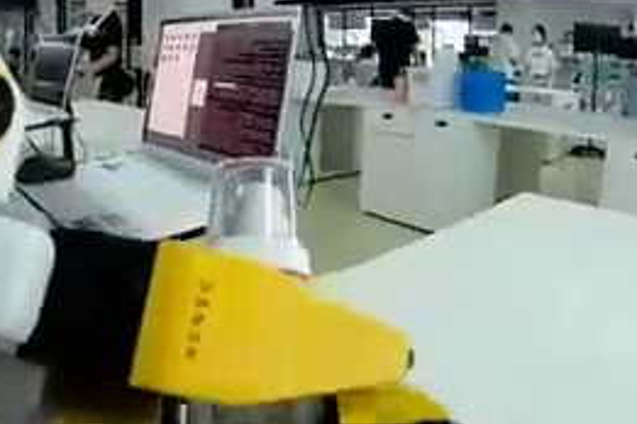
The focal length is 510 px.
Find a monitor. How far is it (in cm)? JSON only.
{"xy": [223, 67], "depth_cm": 73.0}
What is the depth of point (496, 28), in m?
5.067
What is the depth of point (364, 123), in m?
3.205
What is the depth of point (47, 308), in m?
0.068
